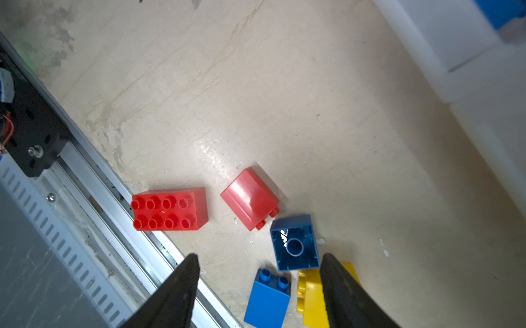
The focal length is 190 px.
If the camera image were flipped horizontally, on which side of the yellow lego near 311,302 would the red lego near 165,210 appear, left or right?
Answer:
Right.
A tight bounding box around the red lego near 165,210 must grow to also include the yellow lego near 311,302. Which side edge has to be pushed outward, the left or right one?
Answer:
Right.
